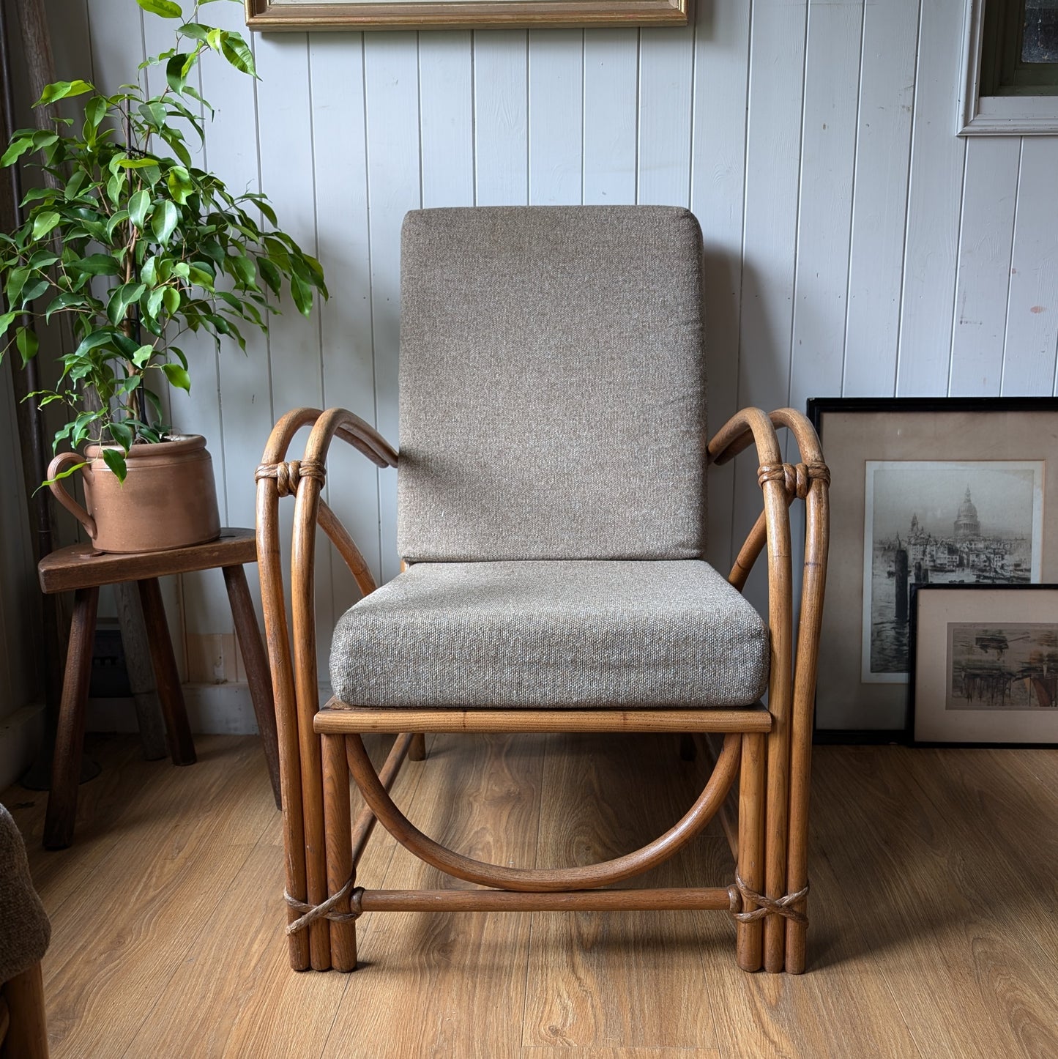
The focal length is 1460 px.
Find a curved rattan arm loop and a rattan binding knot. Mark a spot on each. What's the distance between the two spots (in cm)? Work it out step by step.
Curved rattan arm loop: pixel (303, 636), depth ~ 167.6 cm
Rattan binding knot: pixel (326, 907), depth ~ 171.6 cm
Difference in the image plane ~ 32.3 cm
Depth difference = 171.6 - 167.6 = 4.0 cm
Straight-line distance = sqrt(difference in the image plane**2 + depth difference**2) = sqrt(32.3**2 + 4.0**2) = 32.5 cm
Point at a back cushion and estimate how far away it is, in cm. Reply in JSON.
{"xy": [550, 384], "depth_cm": 207.5}
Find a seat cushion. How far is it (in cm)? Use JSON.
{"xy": [553, 638], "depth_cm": 164.8}
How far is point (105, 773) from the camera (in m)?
2.259
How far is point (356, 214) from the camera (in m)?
2.245
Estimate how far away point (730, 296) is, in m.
2.264
